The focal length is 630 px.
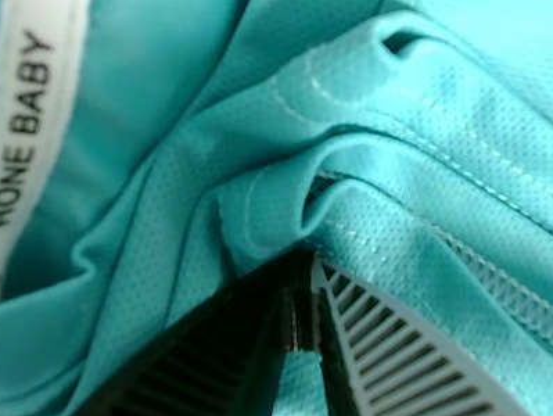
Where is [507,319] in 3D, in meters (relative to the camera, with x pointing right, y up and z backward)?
(0.045, -0.022, -0.122)

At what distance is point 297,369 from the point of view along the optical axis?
12.5 cm

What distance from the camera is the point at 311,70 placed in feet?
0.347

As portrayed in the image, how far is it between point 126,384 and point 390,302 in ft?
0.145

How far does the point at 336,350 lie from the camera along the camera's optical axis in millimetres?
103

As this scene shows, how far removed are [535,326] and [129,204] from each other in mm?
83

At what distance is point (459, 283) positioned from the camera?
12.3 centimetres

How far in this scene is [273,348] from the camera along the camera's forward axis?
0.112 meters

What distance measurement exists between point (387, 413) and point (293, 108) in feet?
0.173

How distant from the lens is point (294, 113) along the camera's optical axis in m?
0.111

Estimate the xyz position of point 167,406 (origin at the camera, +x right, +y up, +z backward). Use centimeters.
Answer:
(-1.5, -2.7, -9.1)

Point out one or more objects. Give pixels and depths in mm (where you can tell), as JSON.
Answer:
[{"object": "white neck label", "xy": [22, 106]}, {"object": "teal shirt", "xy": [514, 50], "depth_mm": 113}]

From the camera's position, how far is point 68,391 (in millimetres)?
127

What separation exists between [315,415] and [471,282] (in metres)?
0.041

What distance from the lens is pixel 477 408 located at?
0.281ft

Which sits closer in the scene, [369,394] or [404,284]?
[369,394]
